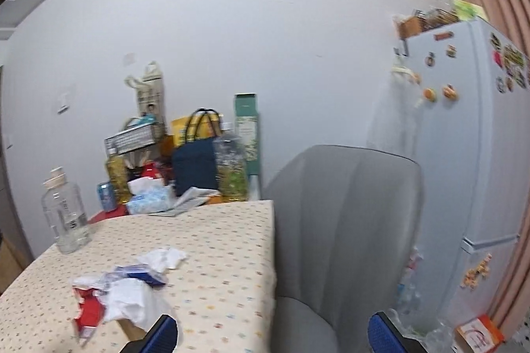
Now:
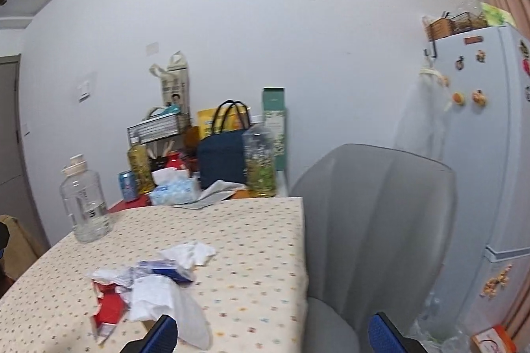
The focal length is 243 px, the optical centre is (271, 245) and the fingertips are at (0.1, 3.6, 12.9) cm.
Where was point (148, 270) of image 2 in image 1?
[122, 274]
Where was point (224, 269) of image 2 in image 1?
[194, 271]
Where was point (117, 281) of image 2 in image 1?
[95, 285]
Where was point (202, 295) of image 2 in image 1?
[174, 296]
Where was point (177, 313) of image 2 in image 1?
[148, 312]
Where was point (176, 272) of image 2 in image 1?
[149, 275]
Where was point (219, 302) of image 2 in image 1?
[189, 301]
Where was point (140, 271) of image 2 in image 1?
[116, 276]
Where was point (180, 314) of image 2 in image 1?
[151, 313]
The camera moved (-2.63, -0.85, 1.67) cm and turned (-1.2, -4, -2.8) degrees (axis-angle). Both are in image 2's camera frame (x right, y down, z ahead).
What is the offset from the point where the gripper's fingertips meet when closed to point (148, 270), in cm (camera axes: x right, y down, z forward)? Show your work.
In image 1: (122, 274)
Lens distortion: too large to triangulate
Depth by eye ~ 30.1 cm
Right of the camera ~ -16.9 cm
Down from the camera ~ 3.3 cm
Offset = (right, down, depth) - fingertips = (-16.9, 3.3, 30.1) - (0.1, 3.6, 12.9) = (-17.0, -0.3, 17.2) cm
Would the fingertips close on that exact spot? no
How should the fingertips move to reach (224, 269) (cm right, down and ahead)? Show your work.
In image 1: (194, 271)
Lens distortion: too large to triangulate
Depth by eye ~ 37.8 cm
Right of the camera ~ -7.5 cm
Down from the camera ~ 3.7 cm
Offset = (right, down, depth) - fingertips = (-7.5, 3.7, 37.8) - (0.1, 3.6, 12.9) = (-7.6, 0.1, 24.9) cm
Would the fingertips close on that exact spot? no
